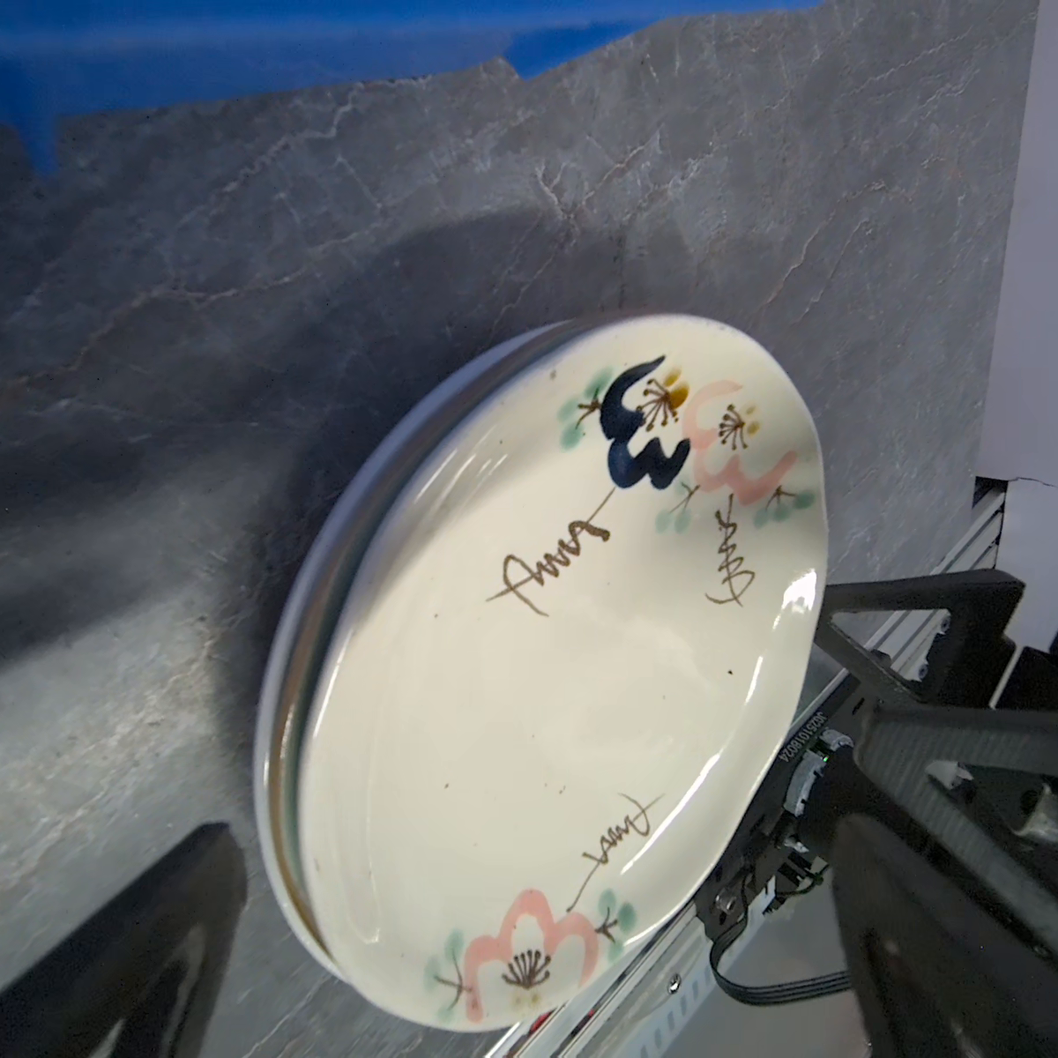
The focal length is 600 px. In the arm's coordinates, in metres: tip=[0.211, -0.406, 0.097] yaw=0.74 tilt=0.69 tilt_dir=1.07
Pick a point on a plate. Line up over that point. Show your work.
Plate: at (562, 674)
Spot straight below the gripper: (376, 716)
Offset right in the picture ~ 0.061 m
Offset up in the picture ~ -0.013 m (measured parallel to the ground, though from here the point appears above the landing spot)
Picture right, in the arm's axes = (cos(yaw), sin(yaw)) = (cos(0.74), sin(0.74)) = (0.738, 0.674)
Picture up, in the arm's axes = (-sin(yaw), cos(yaw)) = (-0.674, 0.738)
Move = offset right * picture right + offset up * picture up = 0.061 * (0.738, 0.674) + (-0.013) * (-0.674, 0.738) = (0.054, 0.032) m
Target = tip + move = (0.211, -0.406) + (0.054, 0.032) = (0.265, -0.374) m
Distance to move = sqrt(0.054**2 + 0.032**2) = 0.063 m
Lined up to begin with (within 0.02 m)? 0.063 >= 0.02, so no
